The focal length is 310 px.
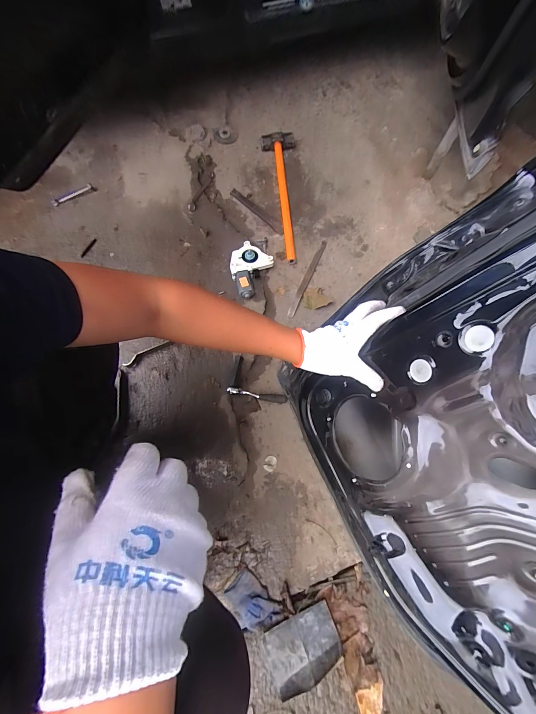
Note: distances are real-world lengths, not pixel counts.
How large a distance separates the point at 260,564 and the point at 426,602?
0.314m

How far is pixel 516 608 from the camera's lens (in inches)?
16.80

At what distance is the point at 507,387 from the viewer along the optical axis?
37.0 cm

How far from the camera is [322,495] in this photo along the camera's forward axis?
69.3 centimetres

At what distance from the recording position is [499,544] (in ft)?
1.388

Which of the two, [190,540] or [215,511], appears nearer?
[190,540]

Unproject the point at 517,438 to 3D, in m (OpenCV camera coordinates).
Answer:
(0.302, 0.098, 0.370)

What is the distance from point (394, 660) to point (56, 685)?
706 millimetres

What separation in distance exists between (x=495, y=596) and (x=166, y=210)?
43.75 inches

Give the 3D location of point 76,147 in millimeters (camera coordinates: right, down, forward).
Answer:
(-584, -641, 931)

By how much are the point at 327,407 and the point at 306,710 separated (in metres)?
0.561

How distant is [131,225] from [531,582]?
1146 mm

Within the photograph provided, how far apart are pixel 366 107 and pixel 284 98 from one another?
0.851ft

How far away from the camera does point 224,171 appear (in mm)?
940

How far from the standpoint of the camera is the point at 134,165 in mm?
971

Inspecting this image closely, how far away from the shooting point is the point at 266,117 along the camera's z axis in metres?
0.911

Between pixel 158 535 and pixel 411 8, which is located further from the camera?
pixel 411 8

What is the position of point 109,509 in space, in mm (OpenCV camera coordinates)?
(-107, 103, 206)

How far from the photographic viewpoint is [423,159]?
921mm

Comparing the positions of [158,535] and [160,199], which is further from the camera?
[160,199]

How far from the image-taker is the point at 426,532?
0.478 metres

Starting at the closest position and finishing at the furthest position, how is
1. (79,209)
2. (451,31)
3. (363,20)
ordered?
(451,31), (363,20), (79,209)

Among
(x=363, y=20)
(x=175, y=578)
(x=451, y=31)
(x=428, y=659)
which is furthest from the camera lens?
(x=363, y=20)
